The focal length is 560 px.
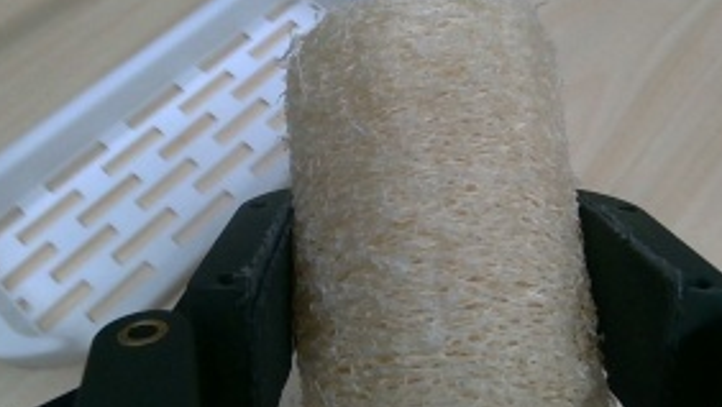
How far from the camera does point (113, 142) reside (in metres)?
0.188

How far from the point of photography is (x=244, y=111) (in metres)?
0.192

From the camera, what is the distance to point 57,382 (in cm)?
15.8

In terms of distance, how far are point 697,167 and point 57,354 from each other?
201 mm

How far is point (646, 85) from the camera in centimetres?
19.4

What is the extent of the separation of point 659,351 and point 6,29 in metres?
0.240

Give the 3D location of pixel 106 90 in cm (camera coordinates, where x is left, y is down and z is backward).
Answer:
(8.2, -3.6, -18.3)

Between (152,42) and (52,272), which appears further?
(152,42)

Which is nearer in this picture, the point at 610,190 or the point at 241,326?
the point at 241,326

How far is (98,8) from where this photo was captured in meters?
0.216

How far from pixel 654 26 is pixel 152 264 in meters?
0.197

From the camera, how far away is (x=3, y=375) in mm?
160

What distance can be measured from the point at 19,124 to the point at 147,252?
7.2 centimetres

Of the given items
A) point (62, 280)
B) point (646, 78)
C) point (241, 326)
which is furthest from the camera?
point (646, 78)

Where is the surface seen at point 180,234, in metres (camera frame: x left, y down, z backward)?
(0.055, 0.009, -0.173)

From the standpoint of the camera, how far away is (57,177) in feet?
0.599

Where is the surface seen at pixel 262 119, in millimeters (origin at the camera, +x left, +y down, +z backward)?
(33, -29, -190)

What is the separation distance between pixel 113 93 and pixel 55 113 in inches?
1.13

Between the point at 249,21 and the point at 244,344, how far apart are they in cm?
16.6

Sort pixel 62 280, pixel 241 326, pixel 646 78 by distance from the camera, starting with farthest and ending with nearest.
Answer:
pixel 646 78, pixel 62 280, pixel 241 326

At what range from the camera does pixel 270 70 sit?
19.9cm

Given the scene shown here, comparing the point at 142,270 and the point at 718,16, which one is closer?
the point at 142,270

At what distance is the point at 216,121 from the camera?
190 millimetres
